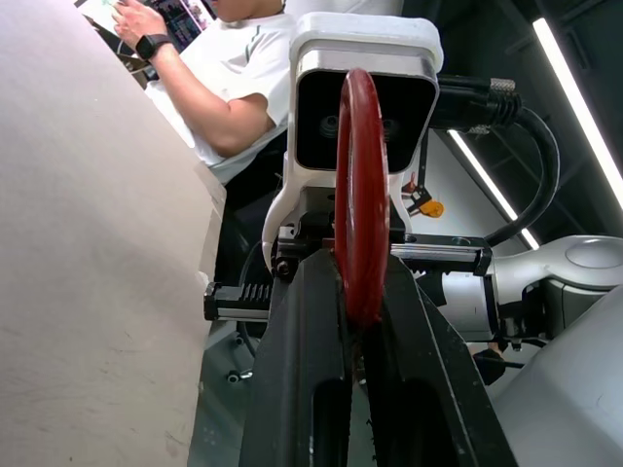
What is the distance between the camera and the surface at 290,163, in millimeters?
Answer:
152mm.
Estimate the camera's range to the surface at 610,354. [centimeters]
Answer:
20.2cm.
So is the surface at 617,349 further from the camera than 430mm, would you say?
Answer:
No.
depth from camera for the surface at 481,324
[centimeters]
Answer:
28.2cm.
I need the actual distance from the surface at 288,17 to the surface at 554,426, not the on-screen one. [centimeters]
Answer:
98.2cm.
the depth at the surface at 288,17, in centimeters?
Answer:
93.2cm.
